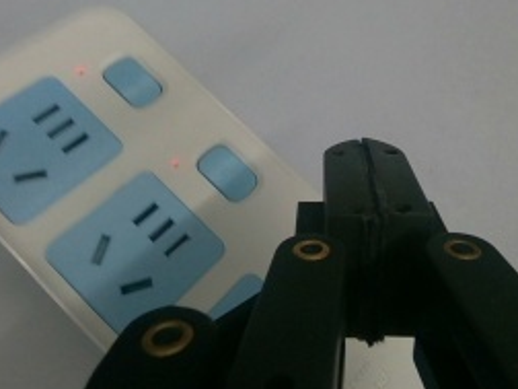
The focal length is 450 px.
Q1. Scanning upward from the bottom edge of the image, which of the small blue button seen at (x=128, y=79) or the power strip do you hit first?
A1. the power strip

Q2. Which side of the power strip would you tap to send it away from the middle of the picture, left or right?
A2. right

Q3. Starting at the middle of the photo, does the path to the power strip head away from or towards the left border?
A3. towards

